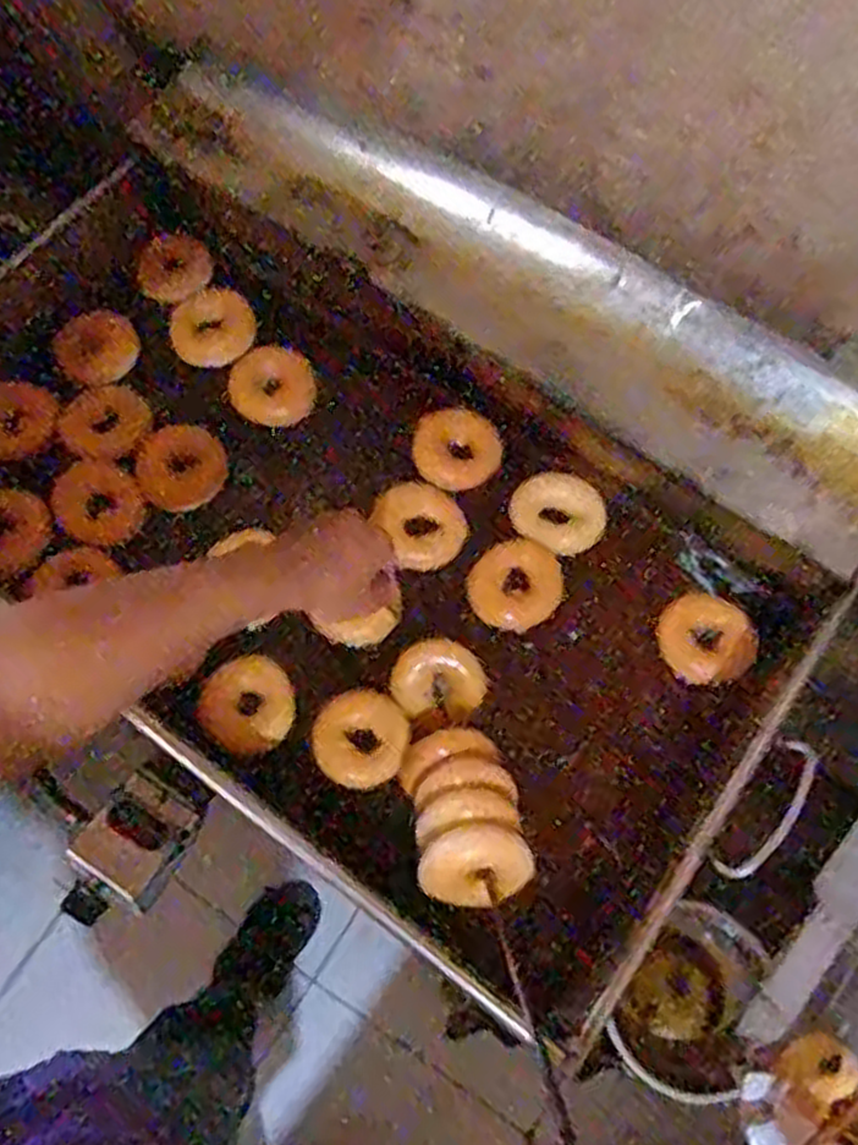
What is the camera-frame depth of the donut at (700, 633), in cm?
84.0
